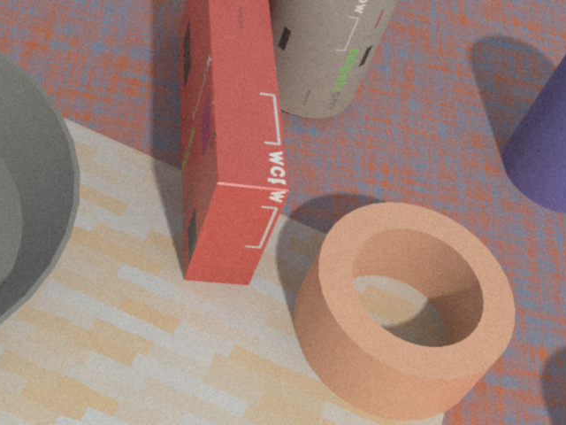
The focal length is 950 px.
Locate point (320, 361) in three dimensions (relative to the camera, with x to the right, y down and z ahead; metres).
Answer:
(0.020, 0.080, 0.509)

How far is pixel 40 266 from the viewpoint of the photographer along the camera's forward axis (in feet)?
1.54

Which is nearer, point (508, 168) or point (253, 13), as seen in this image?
point (253, 13)

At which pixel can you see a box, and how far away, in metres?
(229, 138), 0.485 metres

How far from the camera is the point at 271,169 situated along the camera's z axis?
48.0cm

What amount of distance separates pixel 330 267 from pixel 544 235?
0.652 feet

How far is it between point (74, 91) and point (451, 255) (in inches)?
10.07

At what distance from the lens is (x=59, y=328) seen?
49.3 centimetres

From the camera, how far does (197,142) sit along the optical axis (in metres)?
0.53

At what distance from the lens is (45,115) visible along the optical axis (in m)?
0.53

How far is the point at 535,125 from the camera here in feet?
2.06

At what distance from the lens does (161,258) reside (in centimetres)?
53.7

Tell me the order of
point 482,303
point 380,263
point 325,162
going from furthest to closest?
point 325,162, point 380,263, point 482,303

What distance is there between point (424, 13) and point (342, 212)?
0.23 m

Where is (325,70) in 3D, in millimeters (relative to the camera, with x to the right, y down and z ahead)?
(27, -90, 598)

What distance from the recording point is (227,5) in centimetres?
54.8

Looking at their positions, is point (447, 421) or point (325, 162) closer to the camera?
point (447, 421)

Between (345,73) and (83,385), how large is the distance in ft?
0.85
